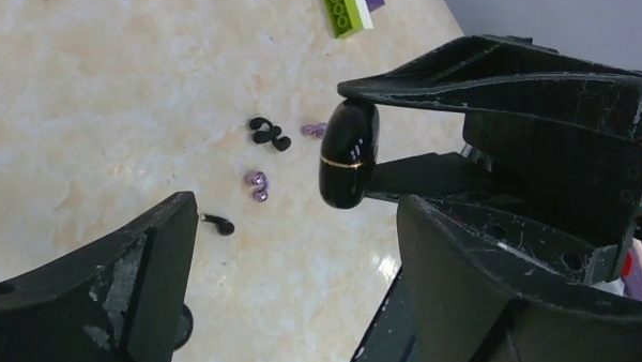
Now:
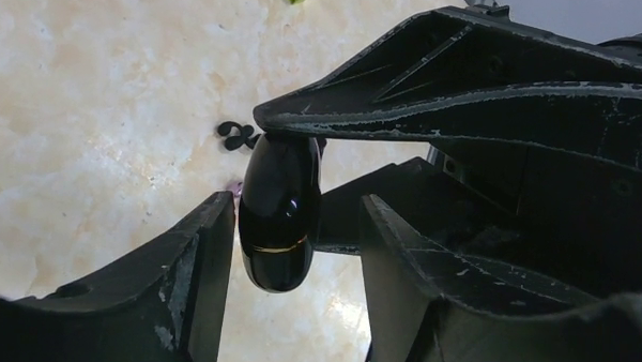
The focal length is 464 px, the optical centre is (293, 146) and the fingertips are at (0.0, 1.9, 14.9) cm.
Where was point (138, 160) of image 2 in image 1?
[177, 127]
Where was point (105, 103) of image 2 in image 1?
[161, 71]
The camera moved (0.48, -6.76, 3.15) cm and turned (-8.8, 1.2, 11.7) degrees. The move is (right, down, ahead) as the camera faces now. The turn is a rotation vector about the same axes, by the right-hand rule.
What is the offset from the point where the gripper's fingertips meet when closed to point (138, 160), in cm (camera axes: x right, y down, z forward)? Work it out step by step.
Match in image 1: (177, 127)
Lens distortion: small
With the camera's turn undone = (177, 127) rotated by (8.8, -1.2, -11.7) degrees = (156, 80)
Disparity in y = 80 - 160 = -80 px
Pixels from centre = 80 - 146 = -66 px
Depth = (focal length * move down - pixels from centre * move ahead) / disparity = (464 * (-6.76) - (-66) * 3.15) / (-80) = (-3136.64 - (-207.9)) / (-80) = -2928.74 / (-80) = 36.6 cm
Right of the camera = (x - centre x) * depth / focal length = (138 - 293) * 36.6 / 464 = -12.2 cm
Down from the camera = (y - centre y) * depth / focal length = (160 - 146) * 36.6 / 464 = 1.1 cm
Offset = (right, down, depth) - fingertips = (-12.2, 1.1, 36.6) - (0.0, 1.9, 14.9) = (-12.2, -0.8, 21.7) cm
Between the fingers? no
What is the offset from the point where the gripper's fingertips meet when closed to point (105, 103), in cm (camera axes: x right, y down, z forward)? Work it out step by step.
Match in image 1: (161, 71)
Lens distortion: small
With the camera's turn undone = (161, 71) rotated by (8.8, -1.2, -11.7) degrees = (125, 26)
Disparity in y = 26 - 103 = -77 px
Pixels from centre = 26 - 146 = -120 px
Depth = (focal length * move down - pixels from centre * move ahead) / disparity = (464 * (-6.76) - (-120) * 3.15) / (-77) = (-3136.64 - (-378)) / (-77) = -2758.64 / (-77) = 35.8 cm
Right of the camera = (x - centre x) * depth / focal length = (105 - 293) * 35.8 / 464 = -14.5 cm
Down from the camera = (y - centre y) * depth / focal length = (103 - 146) * 35.8 / 464 = -3.3 cm
Offset = (right, down, depth) - fingertips = (-14.5, -3.3, 35.8) - (0.0, 1.9, 14.9) = (-14.5, -5.2, 20.9) cm
Between the fingers? no
